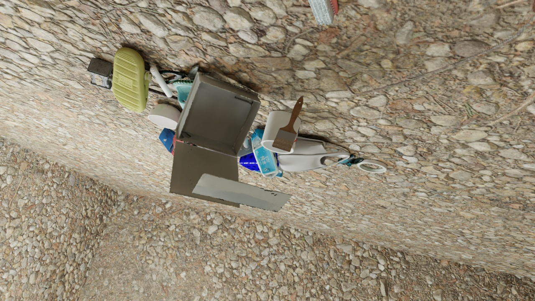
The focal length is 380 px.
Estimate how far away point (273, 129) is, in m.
1.017
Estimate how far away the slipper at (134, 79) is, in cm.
97.4
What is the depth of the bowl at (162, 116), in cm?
120.6
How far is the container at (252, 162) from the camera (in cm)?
132.4
